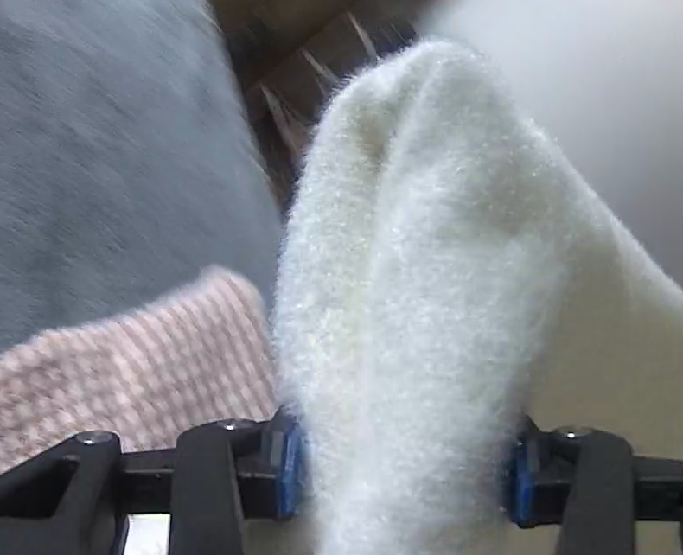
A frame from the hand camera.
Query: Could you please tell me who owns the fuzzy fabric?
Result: I'm afraid the photo can't tell me who owns it.
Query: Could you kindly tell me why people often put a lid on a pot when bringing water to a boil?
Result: A lid keeps heat in, so the water boils faster.
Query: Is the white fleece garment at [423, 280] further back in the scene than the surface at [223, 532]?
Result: Yes
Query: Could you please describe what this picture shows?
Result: A close-up view shows a black gripper with blue pads around a fuzzy, off-white piece of fabric, with a pink checked textured cloth and a grey surface to the left.
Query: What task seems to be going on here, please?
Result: Picking up or handling soft fabric
